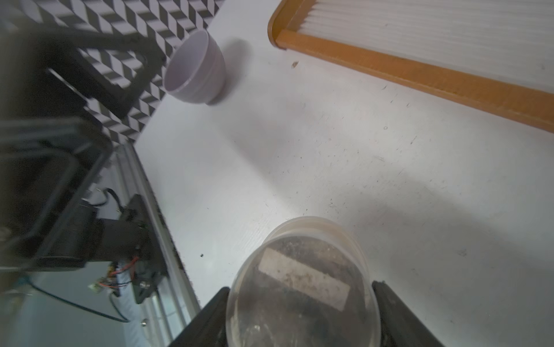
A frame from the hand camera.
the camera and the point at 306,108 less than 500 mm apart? Yes
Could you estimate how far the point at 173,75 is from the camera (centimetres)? 36
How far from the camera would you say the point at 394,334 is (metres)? 0.07
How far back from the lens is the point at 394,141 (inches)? 8
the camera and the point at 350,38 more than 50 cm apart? No
